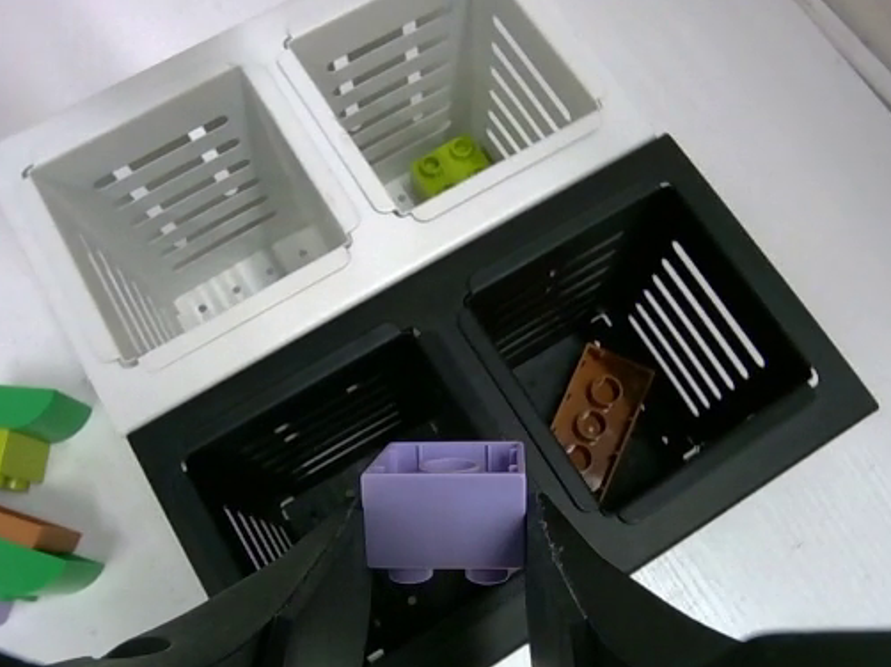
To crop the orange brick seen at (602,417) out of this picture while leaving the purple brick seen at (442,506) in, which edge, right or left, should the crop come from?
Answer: Right
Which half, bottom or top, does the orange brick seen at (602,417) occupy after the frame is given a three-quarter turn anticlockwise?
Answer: Bottom
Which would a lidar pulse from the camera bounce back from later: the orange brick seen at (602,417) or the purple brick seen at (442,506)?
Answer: The orange brick
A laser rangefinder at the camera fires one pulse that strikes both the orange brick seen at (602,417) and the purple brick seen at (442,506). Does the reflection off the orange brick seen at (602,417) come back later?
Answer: Yes
